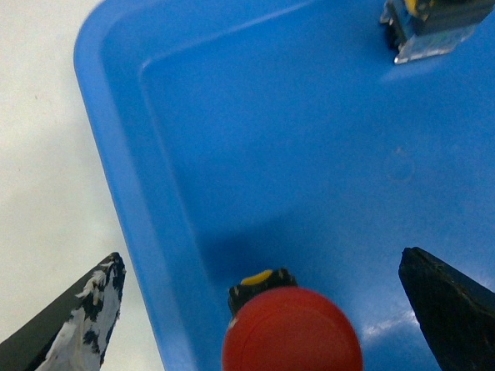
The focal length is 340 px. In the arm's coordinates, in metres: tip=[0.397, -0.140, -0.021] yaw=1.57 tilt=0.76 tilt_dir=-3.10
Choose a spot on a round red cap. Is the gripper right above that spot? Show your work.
Round red cap: at (292, 336)
Spot straight below the gripper: (264, 266)
Gap right in the picture ≈ 0.005 m
Gap up in the picture ≈ -0.016 m
Picture right, in the arm's axes = (cos(yaw), sin(yaw)) = (cos(1.57), sin(1.57)) = (0.001, 1.000)
Picture up, in the arm's axes = (-sin(yaw), cos(yaw)) = (-1.000, 0.001)
Move = gap right * picture right + gap up * picture up = 0.005 * (0.001, 1.000) + (-0.016) * (-1.000, 0.001) = (0.016, 0.005) m
Goal = tip + move = (0.397, -0.140) + (0.016, 0.005) = (0.413, -0.135) m
Distance to move = sqrt(0.016^2 + 0.005^2) = 0.017 m
Lined up (within 0.02 m)? 0.017 < 0.02, so yes
